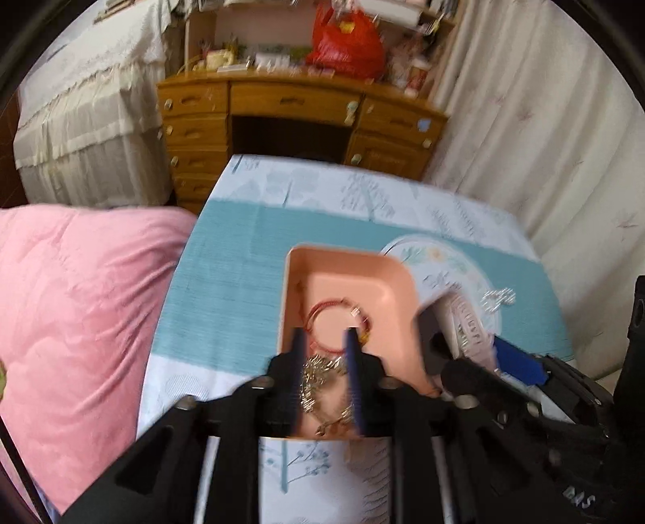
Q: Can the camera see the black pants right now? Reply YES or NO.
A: NO.
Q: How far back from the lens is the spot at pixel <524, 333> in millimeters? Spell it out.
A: Two hundred seventy-six millimetres.
